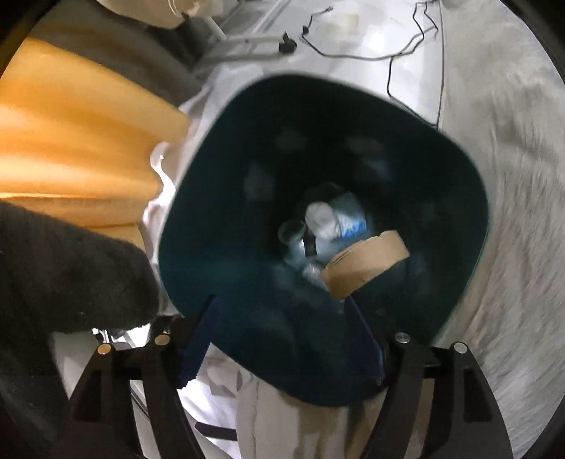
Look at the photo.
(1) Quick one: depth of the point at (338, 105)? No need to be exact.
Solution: approximately 6 inches
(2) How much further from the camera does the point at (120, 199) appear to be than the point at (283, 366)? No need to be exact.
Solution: approximately 11 inches
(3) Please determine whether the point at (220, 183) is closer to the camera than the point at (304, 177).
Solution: yes
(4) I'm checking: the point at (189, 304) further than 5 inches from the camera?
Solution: yes
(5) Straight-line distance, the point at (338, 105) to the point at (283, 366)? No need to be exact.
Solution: approximately 9 inches
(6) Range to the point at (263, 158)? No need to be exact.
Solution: approximately 9 inches
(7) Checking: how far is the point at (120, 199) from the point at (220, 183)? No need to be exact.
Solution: approximately 17 inches
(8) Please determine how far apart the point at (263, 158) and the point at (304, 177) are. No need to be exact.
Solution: approximately 5 inches
